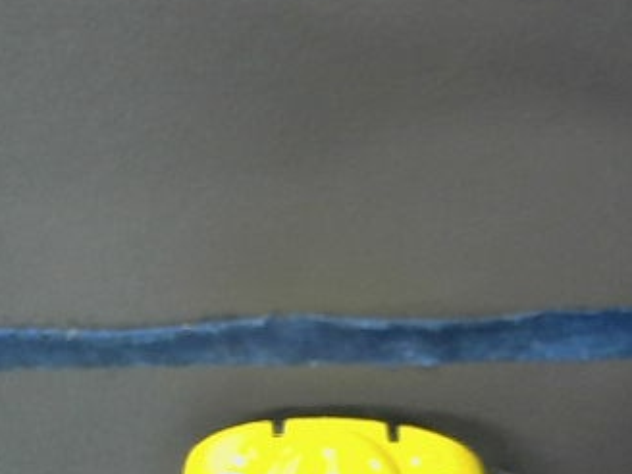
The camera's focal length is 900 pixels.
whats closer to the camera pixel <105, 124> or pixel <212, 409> pixel <105, 124>
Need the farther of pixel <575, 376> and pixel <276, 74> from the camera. pixel <575, 376>
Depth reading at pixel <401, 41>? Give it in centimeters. 11.9
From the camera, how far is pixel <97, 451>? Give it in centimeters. 15.2
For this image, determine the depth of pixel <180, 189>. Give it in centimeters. 12.8
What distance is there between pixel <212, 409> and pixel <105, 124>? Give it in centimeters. 5.2
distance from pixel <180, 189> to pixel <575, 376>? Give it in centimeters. 6.9
